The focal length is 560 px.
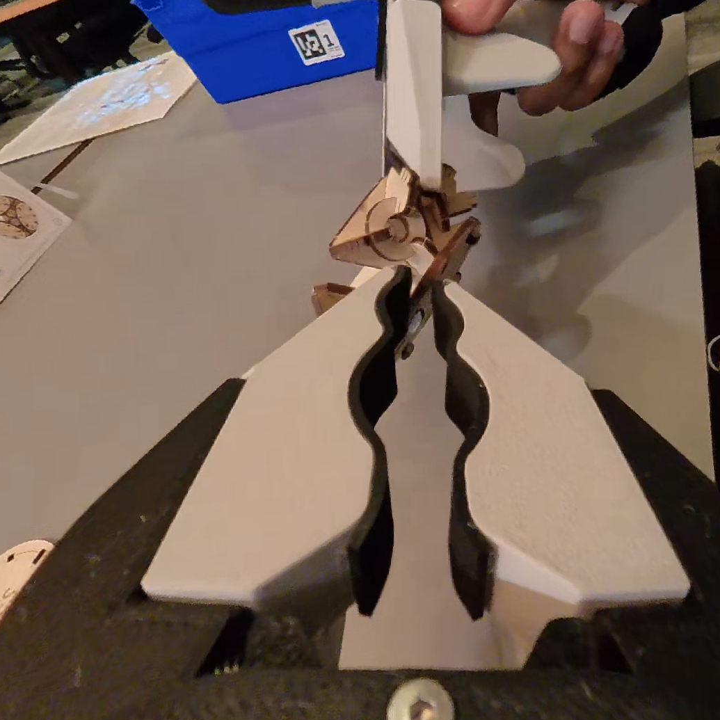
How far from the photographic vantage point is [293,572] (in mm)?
69

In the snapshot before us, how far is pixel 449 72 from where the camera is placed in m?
0.172

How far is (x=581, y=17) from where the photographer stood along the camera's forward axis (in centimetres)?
19.4

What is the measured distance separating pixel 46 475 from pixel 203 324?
102 mm

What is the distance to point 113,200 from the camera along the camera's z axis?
0.499 metres

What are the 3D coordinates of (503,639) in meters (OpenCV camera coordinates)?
(0.041, 0.077, 0.155)

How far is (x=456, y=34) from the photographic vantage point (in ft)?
0.602

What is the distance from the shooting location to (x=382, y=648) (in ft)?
0.567

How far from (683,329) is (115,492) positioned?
190 millimetres

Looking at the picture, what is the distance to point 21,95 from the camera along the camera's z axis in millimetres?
4474

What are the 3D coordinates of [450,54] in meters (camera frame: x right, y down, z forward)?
(0.031, -0.101, 0.177)

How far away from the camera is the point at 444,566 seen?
0.588ft

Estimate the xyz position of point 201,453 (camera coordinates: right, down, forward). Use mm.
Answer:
(-22, 13, 86)

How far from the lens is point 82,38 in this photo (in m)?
2.340
